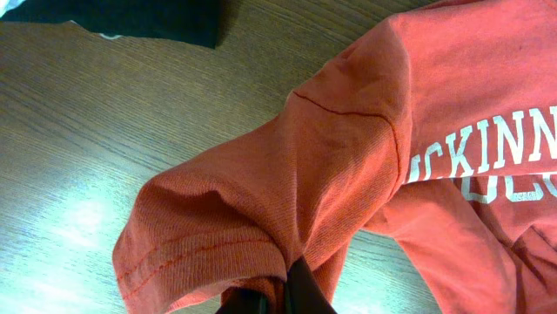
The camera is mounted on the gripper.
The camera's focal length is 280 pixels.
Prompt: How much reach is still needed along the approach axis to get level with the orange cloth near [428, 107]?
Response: 15.0 cm.

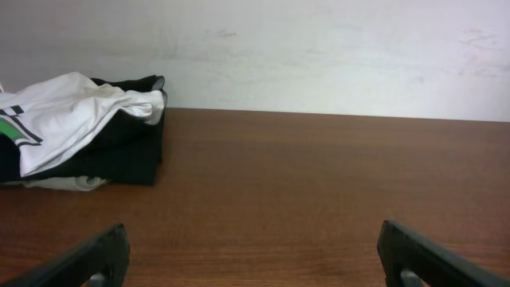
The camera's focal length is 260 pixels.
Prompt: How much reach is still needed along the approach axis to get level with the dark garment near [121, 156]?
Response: 25.6 cm.

